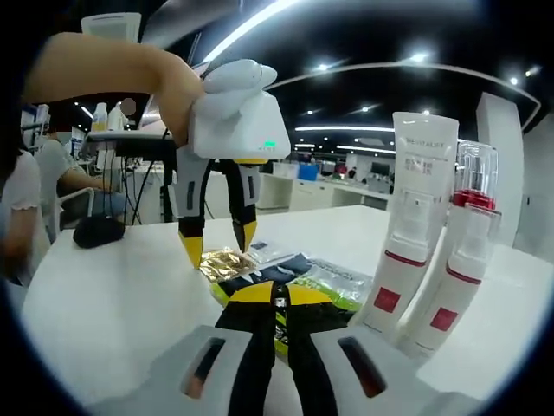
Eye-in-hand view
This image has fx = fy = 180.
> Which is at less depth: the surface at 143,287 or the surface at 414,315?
the surface at 414,315
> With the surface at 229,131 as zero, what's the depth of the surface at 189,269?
about 9.3 centimetres
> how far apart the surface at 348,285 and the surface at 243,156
about 19.7 centimetres
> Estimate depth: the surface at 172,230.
about 30.1 centimetres
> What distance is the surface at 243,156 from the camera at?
about 11.2 centimetres
